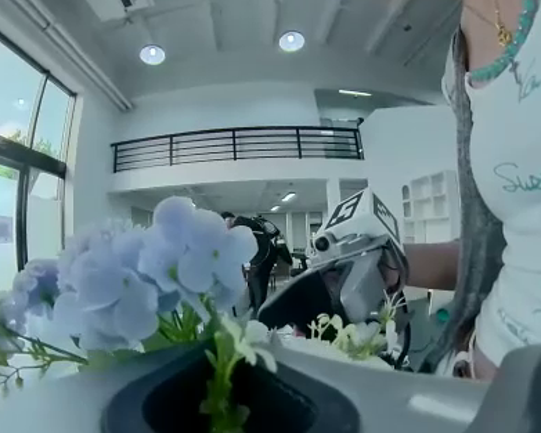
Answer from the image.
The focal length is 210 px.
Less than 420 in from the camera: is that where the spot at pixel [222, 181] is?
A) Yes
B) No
A
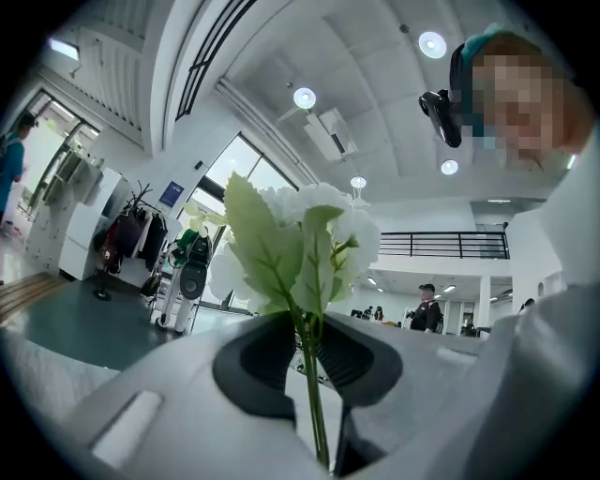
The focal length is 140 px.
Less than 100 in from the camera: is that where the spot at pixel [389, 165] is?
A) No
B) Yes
A
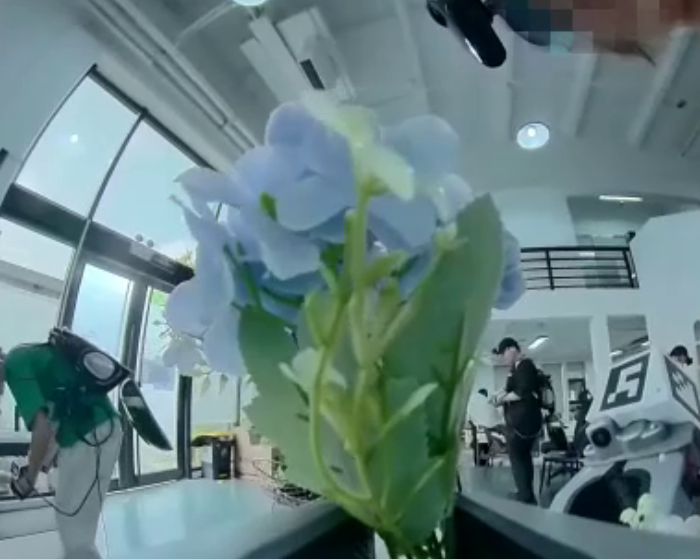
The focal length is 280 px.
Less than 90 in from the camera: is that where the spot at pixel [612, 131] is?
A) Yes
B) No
B
